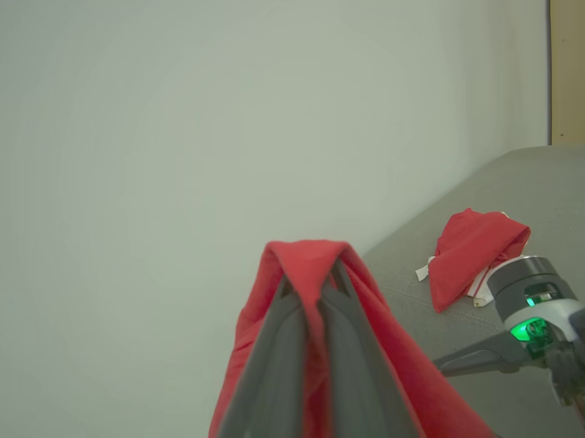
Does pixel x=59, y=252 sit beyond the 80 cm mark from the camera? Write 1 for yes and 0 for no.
0
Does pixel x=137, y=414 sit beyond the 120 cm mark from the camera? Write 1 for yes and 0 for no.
0
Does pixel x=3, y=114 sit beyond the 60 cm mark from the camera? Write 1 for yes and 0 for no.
0
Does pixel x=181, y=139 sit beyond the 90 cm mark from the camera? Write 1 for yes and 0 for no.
0
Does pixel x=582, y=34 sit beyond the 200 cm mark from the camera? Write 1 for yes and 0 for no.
0
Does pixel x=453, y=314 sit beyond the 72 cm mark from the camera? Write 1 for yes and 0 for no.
0
